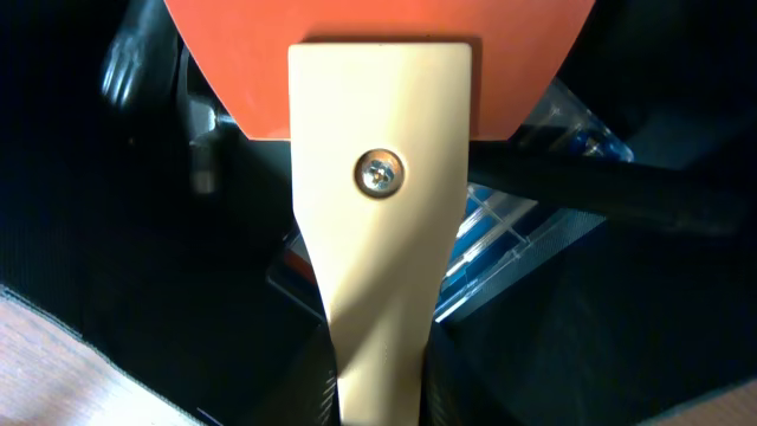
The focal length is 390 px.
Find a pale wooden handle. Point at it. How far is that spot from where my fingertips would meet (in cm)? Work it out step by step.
Where the fingertips would meet: at (374, 352), depth ≈ 9.5 cm
Pale wooden handle: at (380, 95), depth ≈ 6.3 cm
Forward = object depth − fingertip depth = 6.3 − 9.5 = -3.2 cm
Right of the fingertips ≈ 0.1 cm
Down from the fingertips ≈ -5.4 cm
Total distance = √(forward² + right² + down²) = √((-3.2)² + 0.1² + (-5.4)²) = 6.3 cm
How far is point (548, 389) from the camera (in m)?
0.117
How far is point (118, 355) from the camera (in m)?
0.108
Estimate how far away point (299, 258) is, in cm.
17.3
